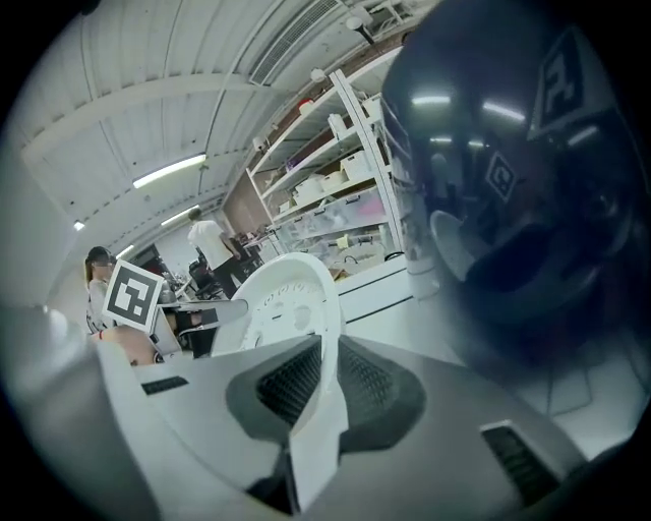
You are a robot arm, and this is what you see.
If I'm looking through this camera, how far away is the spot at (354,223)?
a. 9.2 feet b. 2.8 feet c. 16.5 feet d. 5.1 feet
d. 5.1 feet
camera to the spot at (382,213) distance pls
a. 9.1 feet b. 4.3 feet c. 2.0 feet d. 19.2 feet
b. 4.3 feet
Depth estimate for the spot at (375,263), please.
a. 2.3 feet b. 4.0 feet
b. 4.0 feet
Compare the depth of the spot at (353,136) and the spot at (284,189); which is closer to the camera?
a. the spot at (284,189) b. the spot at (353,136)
b. the spot at (353,136)
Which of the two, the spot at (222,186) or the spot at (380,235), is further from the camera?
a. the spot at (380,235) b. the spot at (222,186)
b. the spot at (222,186)
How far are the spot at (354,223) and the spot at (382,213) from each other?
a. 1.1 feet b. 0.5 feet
a. 1.1 feet
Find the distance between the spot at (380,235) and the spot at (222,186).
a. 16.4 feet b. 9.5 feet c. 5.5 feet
a. 16.4 feet
